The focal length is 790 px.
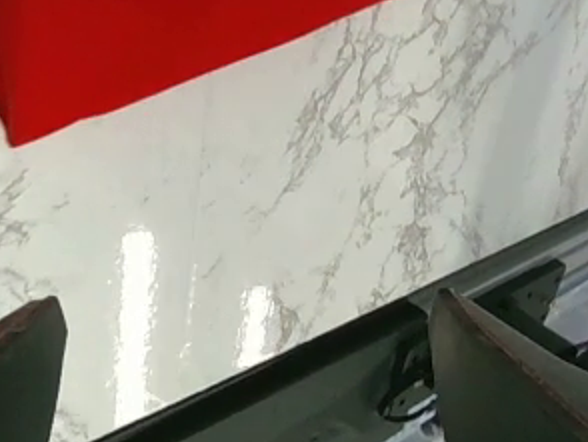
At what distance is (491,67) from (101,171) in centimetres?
24.6

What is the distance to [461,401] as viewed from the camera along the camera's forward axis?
0.420ft

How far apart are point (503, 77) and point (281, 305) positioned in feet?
0.603

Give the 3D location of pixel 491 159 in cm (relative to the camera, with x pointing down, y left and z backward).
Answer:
(-3.9, -12.2, -49.4)

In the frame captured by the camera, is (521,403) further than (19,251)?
No

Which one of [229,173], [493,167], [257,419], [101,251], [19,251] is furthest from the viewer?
[493,167]

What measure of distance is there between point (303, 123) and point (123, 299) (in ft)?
0.365

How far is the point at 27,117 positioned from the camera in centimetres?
23.7

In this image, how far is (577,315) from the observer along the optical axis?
0.756m

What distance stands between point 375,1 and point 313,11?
3.8 cm

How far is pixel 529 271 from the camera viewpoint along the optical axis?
610 millimetres

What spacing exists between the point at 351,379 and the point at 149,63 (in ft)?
0.998

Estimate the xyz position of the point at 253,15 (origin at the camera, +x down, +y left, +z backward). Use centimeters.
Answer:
(-7.2, 1.5, -27.4)

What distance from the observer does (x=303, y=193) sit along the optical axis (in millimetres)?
379

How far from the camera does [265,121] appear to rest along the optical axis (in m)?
0.337

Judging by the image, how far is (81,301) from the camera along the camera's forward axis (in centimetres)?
31.4

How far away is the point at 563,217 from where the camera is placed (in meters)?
0.624

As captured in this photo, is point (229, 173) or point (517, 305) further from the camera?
point (517, 305)

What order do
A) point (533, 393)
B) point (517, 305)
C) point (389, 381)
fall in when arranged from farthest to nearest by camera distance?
point (517, 305) > point (389, 381) > point (533, 393)

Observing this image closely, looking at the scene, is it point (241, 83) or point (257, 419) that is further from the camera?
point (257, 419)

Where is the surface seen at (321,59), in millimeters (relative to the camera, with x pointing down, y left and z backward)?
(-71, -11, -342)

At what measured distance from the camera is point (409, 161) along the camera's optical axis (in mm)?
431

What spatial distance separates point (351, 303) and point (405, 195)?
7.1 centimetres
